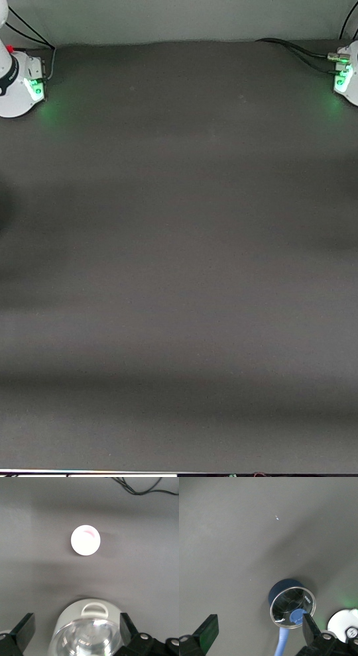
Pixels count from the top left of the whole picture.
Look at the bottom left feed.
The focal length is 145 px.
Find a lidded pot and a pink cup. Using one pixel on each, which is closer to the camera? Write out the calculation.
Lidded pot: pixel (87, 633), depth: about 50.9 cm
Pink cup: pixel (85, 539), depth: about 44.3 cm
Compare the depths: 44.3 < 50.9
Answer: pink cup
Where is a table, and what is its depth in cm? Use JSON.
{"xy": [8, 551], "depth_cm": 47.7}
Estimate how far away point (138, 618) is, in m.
0.51
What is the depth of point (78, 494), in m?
0.43
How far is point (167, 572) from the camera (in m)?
0.47
